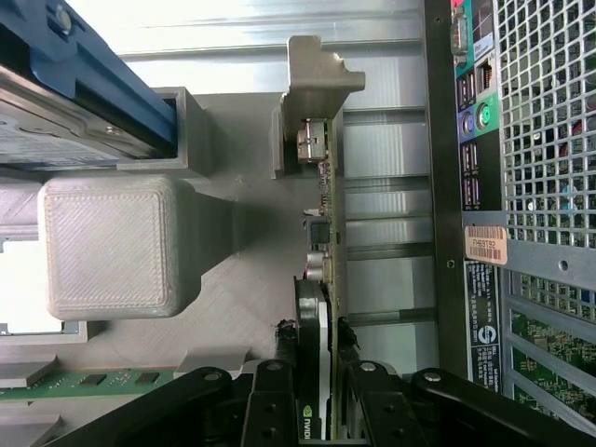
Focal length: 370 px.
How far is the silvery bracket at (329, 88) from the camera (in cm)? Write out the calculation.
Real size ≈ 1.9 cm
Edge pixels: (289, 88), (363, 88)
Size in pixels = 363 - 289 = 74 px
Depth = focal length × real size / size in pixels = 370 × 1.9 / 74 = 9.5 cm
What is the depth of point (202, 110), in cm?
19.7
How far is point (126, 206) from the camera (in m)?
0.070
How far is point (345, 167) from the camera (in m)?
0.218
